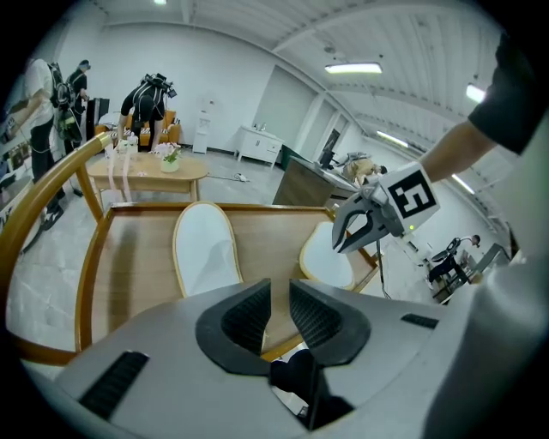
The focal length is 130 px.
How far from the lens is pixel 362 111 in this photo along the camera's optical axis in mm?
3125

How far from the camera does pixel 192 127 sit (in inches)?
86.32

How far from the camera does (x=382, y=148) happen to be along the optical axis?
3.966 m

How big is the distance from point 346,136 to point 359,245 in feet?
18.402

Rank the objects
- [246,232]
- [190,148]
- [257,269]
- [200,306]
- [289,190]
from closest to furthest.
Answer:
[200,306] < [257,269] < [246,232] < [289,190] < [190,148]

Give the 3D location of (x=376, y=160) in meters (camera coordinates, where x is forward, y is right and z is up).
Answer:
(4.250, 3.949, 2.281)

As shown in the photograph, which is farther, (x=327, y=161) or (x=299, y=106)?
(x=299, y=106)

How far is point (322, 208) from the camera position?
48.6cm

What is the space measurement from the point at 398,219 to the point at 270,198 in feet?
6.161

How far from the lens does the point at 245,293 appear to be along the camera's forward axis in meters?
0.077

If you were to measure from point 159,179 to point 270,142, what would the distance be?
279.7 centimetres

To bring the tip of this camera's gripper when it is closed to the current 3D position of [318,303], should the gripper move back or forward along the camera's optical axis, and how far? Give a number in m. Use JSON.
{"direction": "back", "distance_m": 0.044}

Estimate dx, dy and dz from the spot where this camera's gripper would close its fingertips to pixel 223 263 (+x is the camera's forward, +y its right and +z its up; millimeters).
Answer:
(85, -97, -23)

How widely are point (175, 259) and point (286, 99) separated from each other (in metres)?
4.072

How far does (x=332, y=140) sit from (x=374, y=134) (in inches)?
76.74

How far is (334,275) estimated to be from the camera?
0.253 meters

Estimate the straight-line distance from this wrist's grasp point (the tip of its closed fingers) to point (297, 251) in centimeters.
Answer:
18.5

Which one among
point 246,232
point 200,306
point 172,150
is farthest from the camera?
point 172,150

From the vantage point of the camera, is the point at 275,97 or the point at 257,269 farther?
the point at 275,97

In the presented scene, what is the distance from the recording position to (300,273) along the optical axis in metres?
0.248

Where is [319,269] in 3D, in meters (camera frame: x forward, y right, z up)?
(0.256, 0.087, -0.111)

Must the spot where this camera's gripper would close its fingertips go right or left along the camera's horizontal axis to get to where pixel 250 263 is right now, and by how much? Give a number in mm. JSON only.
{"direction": "left", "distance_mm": 59}

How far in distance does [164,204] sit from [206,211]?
0.295ft

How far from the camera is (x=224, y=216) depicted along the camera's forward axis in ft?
0.851

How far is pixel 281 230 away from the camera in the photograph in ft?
1.059

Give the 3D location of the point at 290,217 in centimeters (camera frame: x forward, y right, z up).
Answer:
(37.6, 3.6, 0.0)
